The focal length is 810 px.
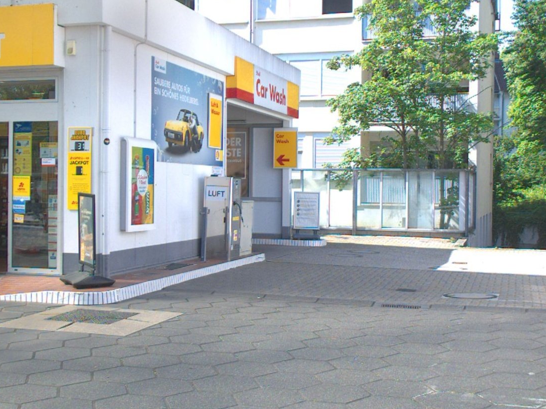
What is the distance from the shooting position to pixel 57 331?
8.15 m

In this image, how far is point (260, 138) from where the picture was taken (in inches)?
830

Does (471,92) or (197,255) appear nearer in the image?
(197,255)

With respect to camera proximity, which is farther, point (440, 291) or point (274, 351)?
point (440, 291)

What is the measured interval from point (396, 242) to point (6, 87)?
13105 millimetres

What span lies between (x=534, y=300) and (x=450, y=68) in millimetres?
13881

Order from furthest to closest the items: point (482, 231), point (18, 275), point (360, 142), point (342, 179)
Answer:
point (482, 231)
point (360, 142)
point (342, 179)
point (18, 275)

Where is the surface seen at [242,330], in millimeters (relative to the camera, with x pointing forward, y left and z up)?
(8303, 310, -1234)

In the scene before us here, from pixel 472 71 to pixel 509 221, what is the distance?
14489 millimetres

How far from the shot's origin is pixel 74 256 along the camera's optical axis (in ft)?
37.5

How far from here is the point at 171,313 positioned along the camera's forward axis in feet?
31.0

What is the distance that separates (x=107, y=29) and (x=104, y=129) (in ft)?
4.34

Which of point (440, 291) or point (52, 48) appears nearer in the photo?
point (52, 48)

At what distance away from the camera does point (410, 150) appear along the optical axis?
26.6m

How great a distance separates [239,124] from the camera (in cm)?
2117

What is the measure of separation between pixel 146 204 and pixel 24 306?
3.04 m

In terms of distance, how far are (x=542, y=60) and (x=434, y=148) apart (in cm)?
1095

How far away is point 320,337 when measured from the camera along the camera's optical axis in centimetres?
797

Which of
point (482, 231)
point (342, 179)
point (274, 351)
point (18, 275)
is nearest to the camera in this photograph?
point (274, 351)

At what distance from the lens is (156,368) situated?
21.9ft

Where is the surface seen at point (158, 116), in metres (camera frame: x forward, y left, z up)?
(13.08, 1.86, 1.35)

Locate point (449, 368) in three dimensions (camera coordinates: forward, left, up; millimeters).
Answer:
(6657, -1452, -1289)

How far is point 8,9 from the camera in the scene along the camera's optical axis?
11.2 meters
